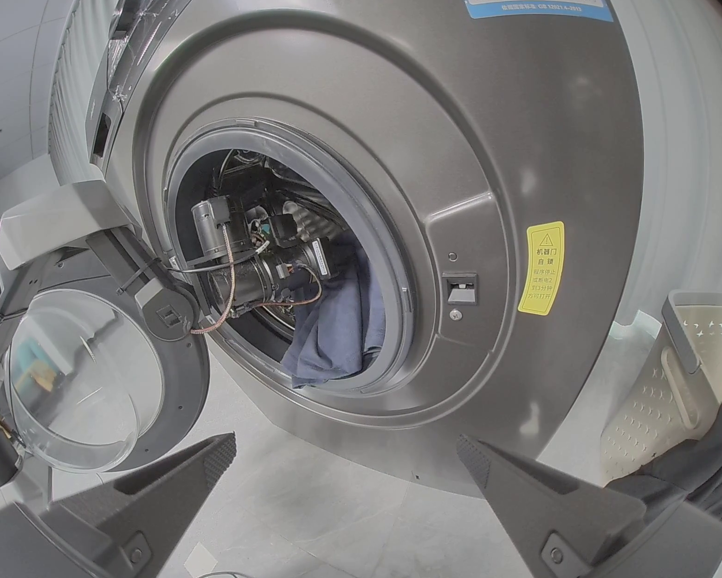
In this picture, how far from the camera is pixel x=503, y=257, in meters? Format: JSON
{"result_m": 0.124}
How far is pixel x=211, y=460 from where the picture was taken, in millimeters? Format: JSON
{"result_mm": 66}
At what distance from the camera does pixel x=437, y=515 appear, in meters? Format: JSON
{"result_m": 0.333}
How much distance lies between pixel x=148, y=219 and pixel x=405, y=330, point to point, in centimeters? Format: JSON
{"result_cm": 38.0}
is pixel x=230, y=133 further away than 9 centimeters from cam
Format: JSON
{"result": true}
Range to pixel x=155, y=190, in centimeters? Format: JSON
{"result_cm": 23.4}
